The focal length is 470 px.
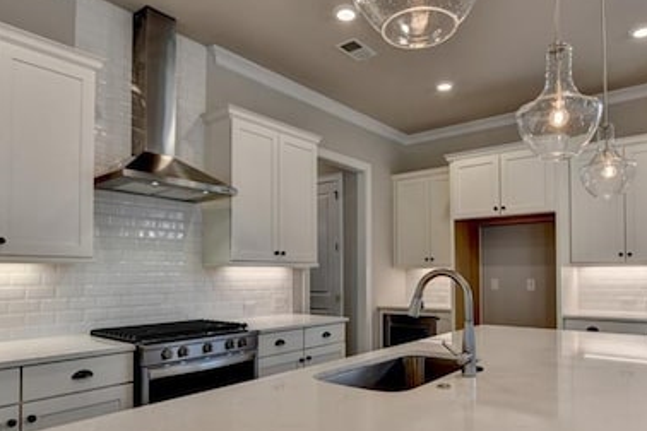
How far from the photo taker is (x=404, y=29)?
159 centimetres

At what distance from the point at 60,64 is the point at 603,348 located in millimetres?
3050

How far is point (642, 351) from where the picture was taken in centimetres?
195

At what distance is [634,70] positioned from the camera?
12.5 ft

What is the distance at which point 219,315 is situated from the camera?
141 inches

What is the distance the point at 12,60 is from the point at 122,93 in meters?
0.74

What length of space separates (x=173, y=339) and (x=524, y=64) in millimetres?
3270

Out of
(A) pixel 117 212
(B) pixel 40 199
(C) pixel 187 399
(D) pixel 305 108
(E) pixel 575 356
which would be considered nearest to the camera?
(C) pixel 187 399

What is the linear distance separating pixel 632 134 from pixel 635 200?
2.64 feet

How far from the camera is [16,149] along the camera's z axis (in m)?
2.50

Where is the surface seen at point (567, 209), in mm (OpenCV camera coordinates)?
(2179, -52, 4018)

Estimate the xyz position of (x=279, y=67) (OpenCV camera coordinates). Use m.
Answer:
(-0.32, -1.16, 4.05)

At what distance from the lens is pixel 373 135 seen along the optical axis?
533 centimetres

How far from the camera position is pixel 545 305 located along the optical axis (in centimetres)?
442

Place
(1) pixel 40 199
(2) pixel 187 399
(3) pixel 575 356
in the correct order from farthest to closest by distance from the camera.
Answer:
(1) pixel 40 199
(3) pixel 575 356
(2) pixel 187 399

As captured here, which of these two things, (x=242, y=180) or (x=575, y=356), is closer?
(x=575, y=356)

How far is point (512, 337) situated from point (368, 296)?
8.15 feet

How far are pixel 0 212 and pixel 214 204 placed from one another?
4.23ft

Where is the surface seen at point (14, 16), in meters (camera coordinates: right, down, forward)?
(-1.61, -1.03, 2.88)

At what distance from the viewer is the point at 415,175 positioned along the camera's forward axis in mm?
5261

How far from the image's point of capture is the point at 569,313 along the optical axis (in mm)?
3899

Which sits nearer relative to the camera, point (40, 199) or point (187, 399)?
point (187, 399)
